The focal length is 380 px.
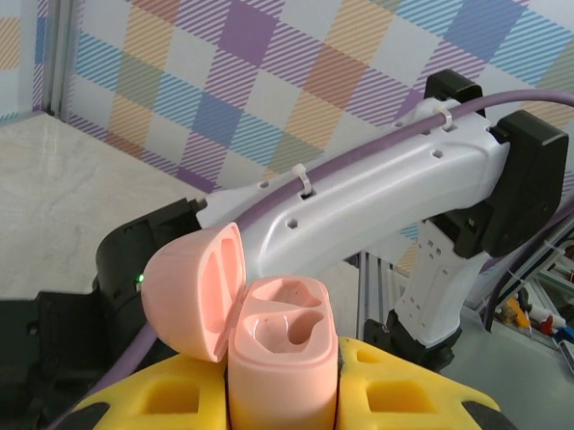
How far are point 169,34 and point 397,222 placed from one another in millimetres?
659

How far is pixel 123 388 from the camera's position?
64 mm

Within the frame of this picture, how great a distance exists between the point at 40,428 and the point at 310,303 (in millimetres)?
195

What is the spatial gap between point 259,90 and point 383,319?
0.485 meters

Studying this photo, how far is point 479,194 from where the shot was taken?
0.243m

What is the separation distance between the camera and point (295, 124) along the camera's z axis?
0.743 meters

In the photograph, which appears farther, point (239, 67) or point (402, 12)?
point (239, 67)

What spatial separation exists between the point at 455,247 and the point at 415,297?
12.9cm

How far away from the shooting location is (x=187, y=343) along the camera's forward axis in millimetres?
66

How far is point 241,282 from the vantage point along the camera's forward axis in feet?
0.303

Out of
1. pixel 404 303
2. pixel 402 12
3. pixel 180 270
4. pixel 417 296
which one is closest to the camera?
pixel 180 270

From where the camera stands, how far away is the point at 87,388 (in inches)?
7.24

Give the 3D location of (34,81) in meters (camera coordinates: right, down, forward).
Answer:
(-0.499, -0.264, 0.737)

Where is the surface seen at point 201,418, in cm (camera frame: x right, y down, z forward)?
(-1.3, 3.1, 5.7)

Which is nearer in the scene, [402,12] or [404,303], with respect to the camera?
[404,303]

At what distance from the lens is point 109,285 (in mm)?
188

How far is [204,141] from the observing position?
2.607 ft

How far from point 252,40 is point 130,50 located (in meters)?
0.248

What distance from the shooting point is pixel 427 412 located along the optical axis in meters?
0.061

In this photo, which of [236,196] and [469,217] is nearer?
[236,196]

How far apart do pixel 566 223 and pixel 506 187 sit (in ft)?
1.944

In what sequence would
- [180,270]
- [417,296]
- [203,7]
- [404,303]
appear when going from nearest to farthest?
[180,270] < [417,296] < [404,303] < [203,7]

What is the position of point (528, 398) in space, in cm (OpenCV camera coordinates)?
(42.9, 32.7, 66.9)
